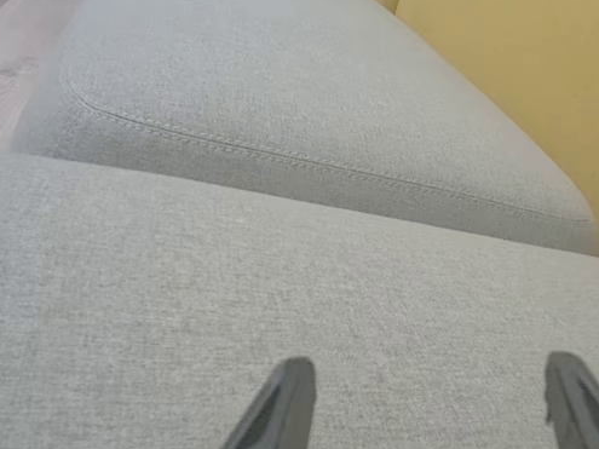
viewer distance to the spot at 376,154	0.537 m
closer one (the spot at 212,34, the spot at 5,436)	the spot at 5,436
greater camera distance (the spot at 114,431, the spot at 438,341)	the spot at 438,341
depth at the spot at 36,361	0.182 m
sensor-to-spot at 180,389 distance	0.181 m
